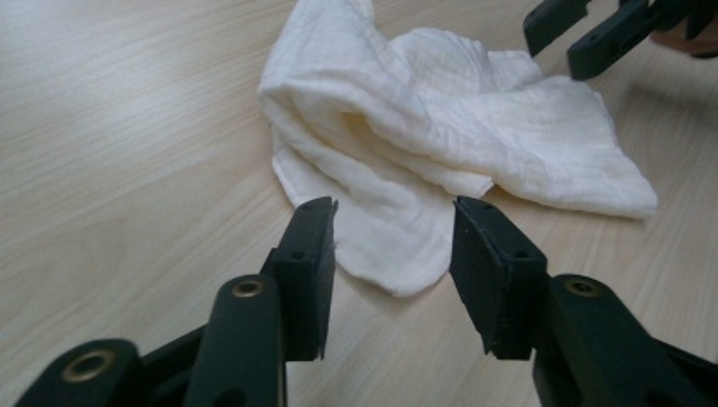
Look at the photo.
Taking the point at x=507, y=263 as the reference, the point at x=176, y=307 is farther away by 70mm.
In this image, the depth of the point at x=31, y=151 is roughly 171mm.
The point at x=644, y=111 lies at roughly 273mm from the camera.
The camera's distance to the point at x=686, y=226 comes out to 207mm.
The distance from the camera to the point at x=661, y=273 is 185mm.
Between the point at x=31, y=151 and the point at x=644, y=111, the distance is 384mm.
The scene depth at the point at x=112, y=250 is 149mm.
